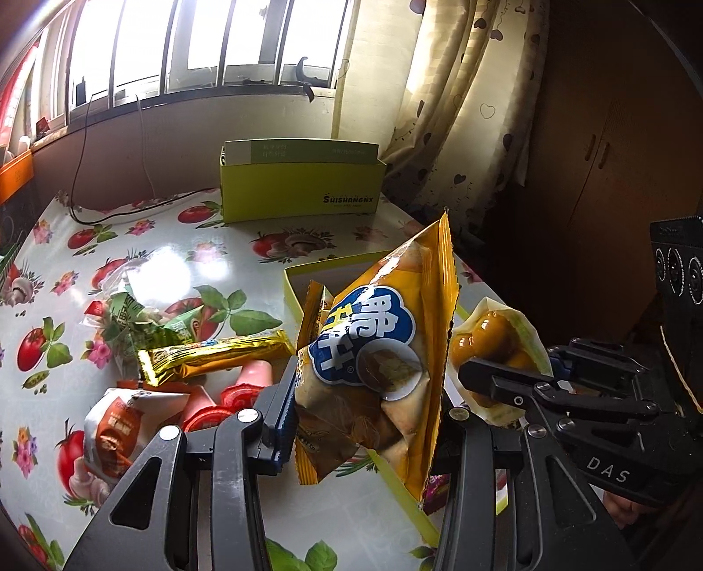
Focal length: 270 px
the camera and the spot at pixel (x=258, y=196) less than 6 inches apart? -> no
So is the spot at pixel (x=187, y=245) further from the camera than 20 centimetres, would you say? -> yes
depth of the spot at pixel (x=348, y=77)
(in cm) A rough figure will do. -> 44 centimetres
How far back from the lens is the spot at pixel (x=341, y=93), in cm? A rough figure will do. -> 47 centimetres
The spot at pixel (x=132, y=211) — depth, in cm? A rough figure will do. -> 38 centimetres
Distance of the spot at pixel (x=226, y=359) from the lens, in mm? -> 186 millimetres
